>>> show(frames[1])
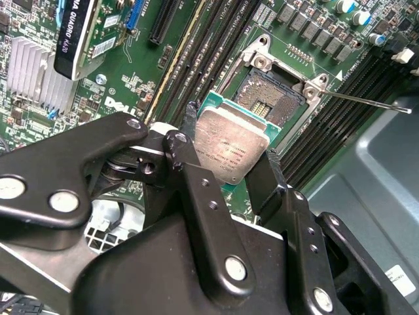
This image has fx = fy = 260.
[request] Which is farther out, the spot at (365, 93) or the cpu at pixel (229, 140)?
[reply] the spot at (365, 93)
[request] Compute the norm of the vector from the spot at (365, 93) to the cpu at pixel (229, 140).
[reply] approximately 13.4 cm
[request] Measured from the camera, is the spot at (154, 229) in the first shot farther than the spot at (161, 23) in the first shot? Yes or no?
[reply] no
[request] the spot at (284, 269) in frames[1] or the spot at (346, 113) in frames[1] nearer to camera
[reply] the spot at (284, 269) in frames[1]
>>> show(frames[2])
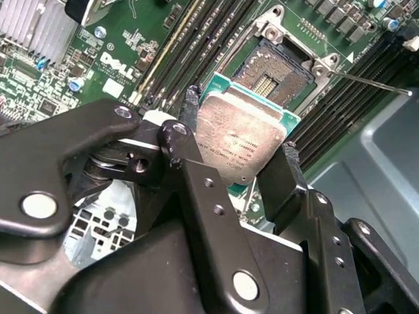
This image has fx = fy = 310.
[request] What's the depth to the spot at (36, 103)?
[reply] approximately 24.9 cm
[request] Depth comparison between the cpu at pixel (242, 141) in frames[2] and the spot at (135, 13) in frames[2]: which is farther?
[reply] the spot at (135, 13) in frames[2]
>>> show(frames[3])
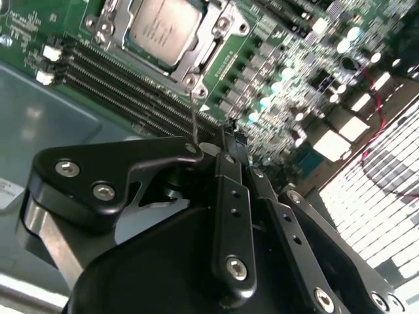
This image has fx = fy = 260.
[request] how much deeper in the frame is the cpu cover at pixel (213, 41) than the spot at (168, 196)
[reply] approximately 7.7 cm
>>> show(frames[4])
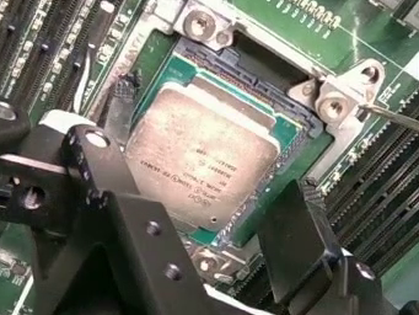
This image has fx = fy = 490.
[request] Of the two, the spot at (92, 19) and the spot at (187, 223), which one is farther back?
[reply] the spot at (187, 223)
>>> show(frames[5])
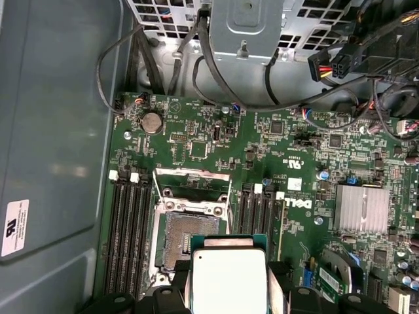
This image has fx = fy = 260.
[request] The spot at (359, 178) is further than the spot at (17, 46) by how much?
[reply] approximately 11.3 cm
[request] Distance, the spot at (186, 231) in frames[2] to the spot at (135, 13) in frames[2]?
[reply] approximately 18.4 cm
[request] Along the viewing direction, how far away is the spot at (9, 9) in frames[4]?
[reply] approximately 13.3 cm
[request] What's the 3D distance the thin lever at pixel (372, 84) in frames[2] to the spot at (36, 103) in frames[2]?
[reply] approximately 24.7 cm
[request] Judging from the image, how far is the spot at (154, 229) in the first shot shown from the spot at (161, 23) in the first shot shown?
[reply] approximately 14.8 cm
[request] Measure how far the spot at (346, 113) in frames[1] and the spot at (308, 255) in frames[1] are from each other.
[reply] approximately 16.9 cm
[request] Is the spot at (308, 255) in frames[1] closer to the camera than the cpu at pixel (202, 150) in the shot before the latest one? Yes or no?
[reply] yes
